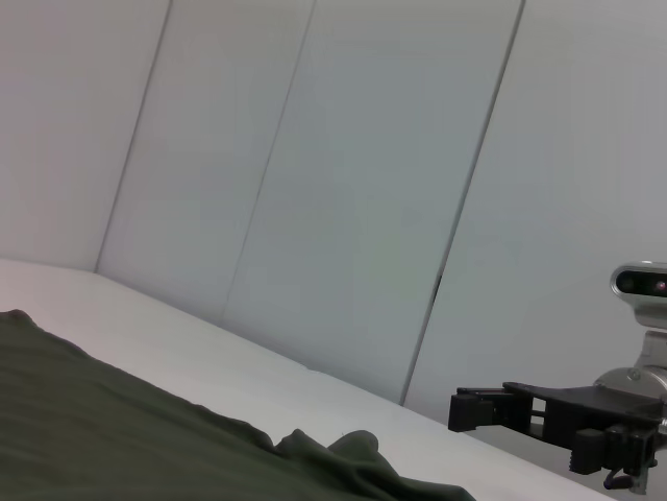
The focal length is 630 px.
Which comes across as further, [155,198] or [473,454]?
[155,198]

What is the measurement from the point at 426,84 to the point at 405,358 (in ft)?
1.40

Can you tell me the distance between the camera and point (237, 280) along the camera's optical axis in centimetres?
112.5

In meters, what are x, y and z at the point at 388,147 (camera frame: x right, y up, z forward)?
(0.099, 0.171, 1.015)

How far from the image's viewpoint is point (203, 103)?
1.21m

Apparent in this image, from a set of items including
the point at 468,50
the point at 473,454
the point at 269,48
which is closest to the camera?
the point at 473,454

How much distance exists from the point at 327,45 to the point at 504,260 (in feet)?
1.60

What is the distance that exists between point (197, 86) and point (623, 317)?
2.783 ft

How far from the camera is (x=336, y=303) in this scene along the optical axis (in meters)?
1.02

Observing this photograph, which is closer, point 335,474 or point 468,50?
point 335,474

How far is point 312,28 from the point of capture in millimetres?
1122

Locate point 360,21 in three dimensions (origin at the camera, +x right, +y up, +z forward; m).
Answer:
(0.057, 0.394, 1.078)

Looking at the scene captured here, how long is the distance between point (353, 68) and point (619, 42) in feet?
1.33

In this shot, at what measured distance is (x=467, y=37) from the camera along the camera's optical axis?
0.98 metres

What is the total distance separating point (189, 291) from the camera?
1.18 m

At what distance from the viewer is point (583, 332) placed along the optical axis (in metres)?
0.84

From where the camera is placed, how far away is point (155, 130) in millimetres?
1256

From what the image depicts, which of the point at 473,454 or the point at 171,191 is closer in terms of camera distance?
the point at 473,454

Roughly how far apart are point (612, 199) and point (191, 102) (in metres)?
0.77

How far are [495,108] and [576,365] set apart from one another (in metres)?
0.39

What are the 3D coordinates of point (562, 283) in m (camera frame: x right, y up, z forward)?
(0.317, -0.038, 0.860)

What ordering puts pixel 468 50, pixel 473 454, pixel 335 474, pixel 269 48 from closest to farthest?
1. pixel 335 474
2. pixel 473 454
3. pixel 468 50
4. pixel 269 48

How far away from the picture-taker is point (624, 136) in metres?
0.85
